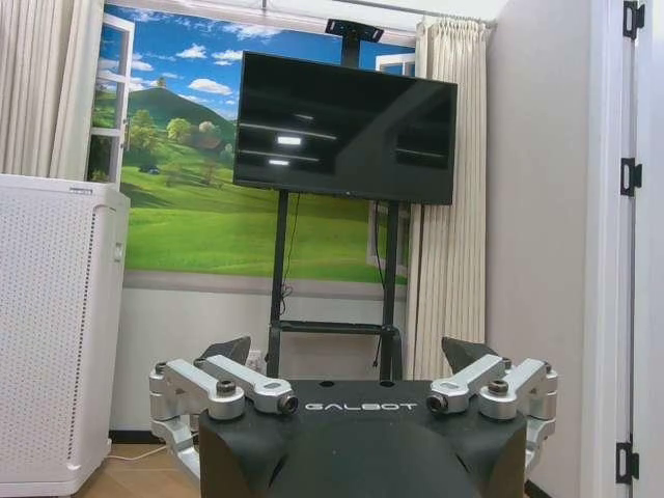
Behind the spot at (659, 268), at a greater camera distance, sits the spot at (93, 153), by 55 cm.
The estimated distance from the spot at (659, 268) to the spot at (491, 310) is 71 cm.
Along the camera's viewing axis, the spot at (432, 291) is 186 cm out.
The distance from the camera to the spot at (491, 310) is 188 cm.
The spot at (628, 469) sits 128 cm from the camera.
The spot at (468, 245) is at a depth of 189 cm.
